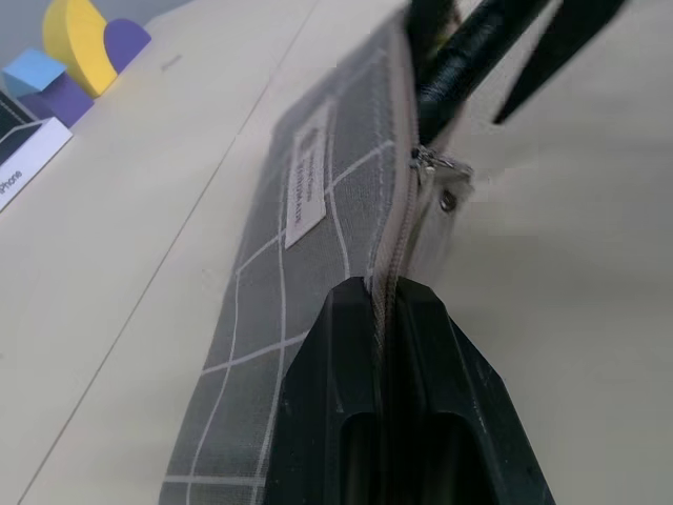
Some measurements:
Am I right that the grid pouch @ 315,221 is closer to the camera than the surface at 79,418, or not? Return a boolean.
True
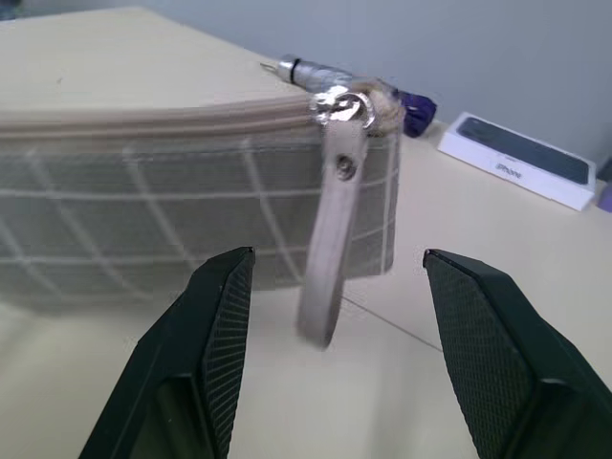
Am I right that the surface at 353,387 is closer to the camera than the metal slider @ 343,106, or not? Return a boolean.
False
